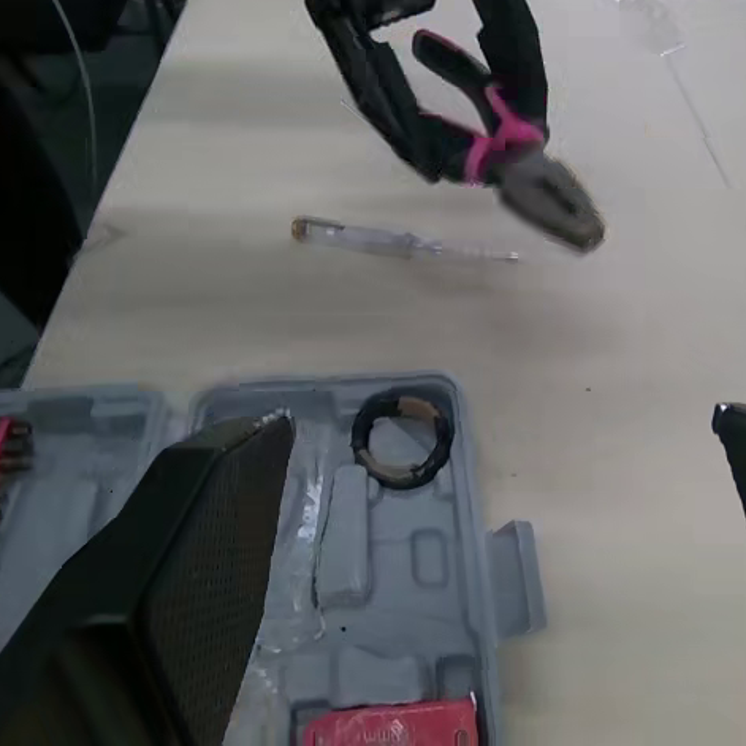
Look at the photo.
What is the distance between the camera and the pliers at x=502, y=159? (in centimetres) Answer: 25.7 centimetres.
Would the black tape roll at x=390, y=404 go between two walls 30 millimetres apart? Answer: No.
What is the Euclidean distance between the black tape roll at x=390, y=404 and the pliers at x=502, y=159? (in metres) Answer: Estimated: 0.119 metres.
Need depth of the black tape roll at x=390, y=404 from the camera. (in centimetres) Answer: Estimated at 29.2 centimetres.
